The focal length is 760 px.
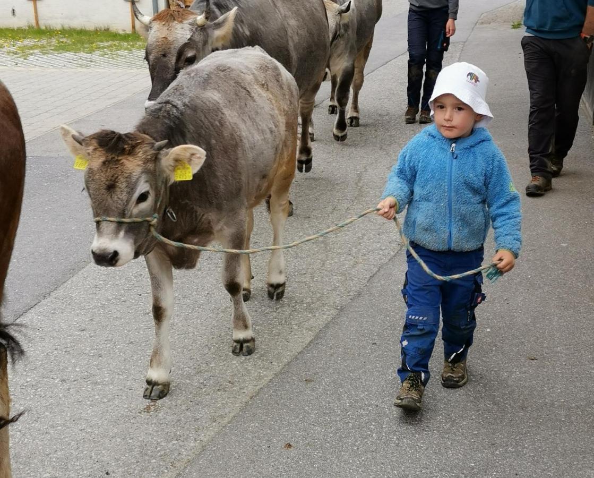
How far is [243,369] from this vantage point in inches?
179

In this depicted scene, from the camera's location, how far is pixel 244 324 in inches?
185

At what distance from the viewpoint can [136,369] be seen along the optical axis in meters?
4.54

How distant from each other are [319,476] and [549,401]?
53.9 inches

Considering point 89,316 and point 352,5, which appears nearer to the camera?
point 89,316

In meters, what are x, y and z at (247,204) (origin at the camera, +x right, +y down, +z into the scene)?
(-0.30, -0.21, 4.58)

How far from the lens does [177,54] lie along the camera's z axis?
6.37 m

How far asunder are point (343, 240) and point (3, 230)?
12.5ft

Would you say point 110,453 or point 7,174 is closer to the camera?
point 7,174

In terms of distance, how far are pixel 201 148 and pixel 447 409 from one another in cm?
191

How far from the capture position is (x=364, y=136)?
31.1 ft

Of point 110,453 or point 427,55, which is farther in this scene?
point 427,55

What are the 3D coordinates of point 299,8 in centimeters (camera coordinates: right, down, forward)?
(3, -242, 802)

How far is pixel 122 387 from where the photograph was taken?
14.3ft

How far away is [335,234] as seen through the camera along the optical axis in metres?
6.55

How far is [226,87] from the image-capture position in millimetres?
4707

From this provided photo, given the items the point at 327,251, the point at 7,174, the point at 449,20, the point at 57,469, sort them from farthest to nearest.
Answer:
the point at 449,20 → the point at 327,251 → the point at 57,469 → the point at 7,174

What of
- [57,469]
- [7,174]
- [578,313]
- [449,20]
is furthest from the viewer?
[449,20]

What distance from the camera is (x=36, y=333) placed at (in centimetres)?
502

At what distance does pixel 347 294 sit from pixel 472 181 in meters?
1.82

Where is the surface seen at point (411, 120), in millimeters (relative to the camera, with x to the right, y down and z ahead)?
(1491, -1536, 9938)

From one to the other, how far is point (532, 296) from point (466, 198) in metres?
1.72

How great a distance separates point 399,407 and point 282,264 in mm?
1653
